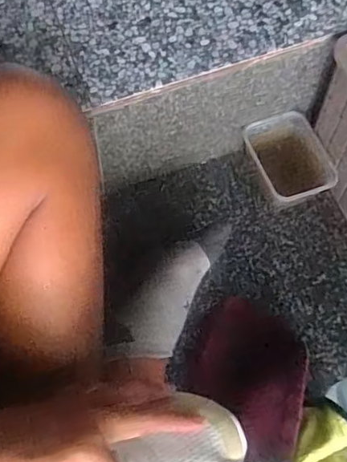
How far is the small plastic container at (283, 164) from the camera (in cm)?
66.4
